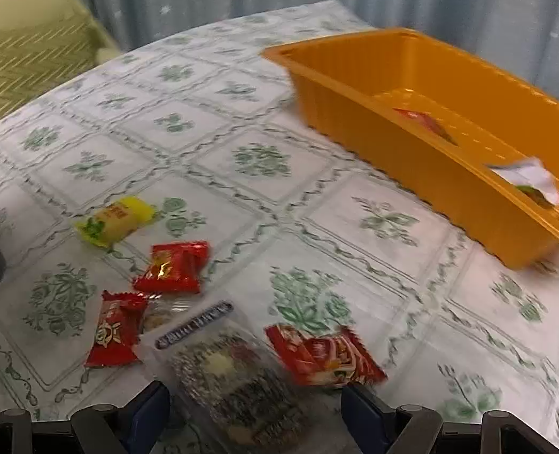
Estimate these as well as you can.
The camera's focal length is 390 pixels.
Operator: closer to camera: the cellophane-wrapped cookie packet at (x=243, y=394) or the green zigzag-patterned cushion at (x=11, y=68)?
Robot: the cellophane-wrapped cookie packet
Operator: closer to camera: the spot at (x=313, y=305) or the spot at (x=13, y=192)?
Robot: the spot at (x=313, y=305)
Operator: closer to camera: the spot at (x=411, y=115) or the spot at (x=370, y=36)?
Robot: the spot at (x=411, y=115)
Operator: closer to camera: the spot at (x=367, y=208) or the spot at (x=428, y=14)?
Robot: the spot at (x=367, y=208)
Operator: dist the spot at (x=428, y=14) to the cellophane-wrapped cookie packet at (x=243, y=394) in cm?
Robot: approximately 79.9 cm
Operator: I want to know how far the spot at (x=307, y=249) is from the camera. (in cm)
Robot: approximately 23.0 cm
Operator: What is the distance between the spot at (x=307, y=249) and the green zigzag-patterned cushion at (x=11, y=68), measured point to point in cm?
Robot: approximately 105.8 cm
